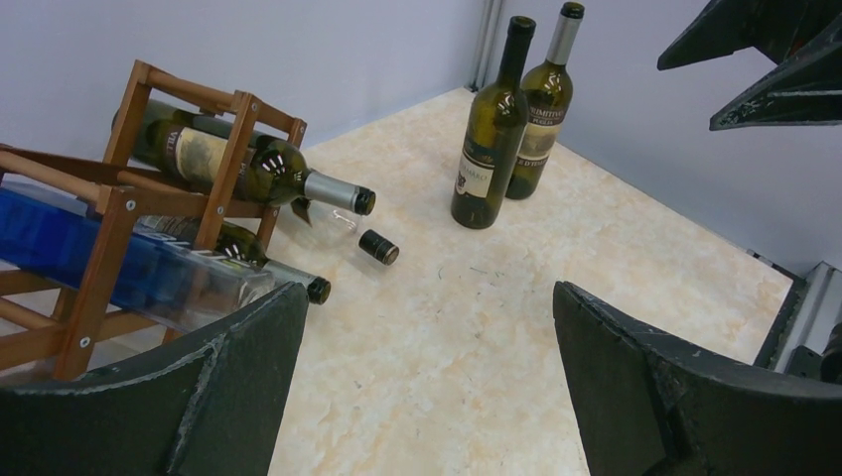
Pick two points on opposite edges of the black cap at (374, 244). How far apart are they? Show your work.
Real span ~ 5.4 cm
Edges: (361, 235), (395, 259)
Span in the image = sqrt((395 - 361)**2 + (259 - 235)**2) = 42 px
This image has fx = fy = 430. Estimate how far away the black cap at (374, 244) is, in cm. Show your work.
Depth = focal length * real span / span in the image = 430 * 5.4 / 42 = 55.3 cm
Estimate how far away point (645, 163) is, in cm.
81.4
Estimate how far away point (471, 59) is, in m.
0.952
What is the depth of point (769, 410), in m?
0.055
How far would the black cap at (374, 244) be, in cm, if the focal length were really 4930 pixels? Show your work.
Depth = focal length * real span / span in the image = 4930 * 5.4 / 42 = 633.9 cm
